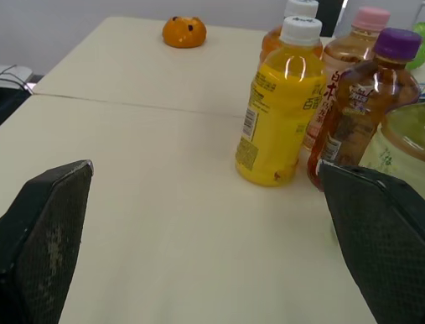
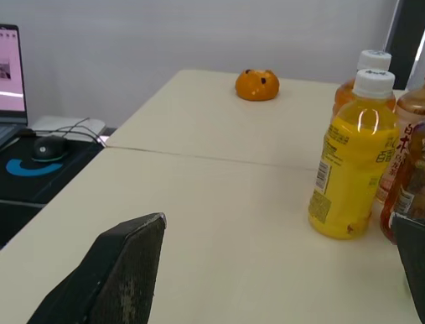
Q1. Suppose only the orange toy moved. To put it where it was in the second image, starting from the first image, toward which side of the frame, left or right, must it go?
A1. right

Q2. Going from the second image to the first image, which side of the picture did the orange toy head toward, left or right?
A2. left

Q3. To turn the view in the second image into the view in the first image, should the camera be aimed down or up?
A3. down

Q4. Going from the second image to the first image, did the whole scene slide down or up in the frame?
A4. up

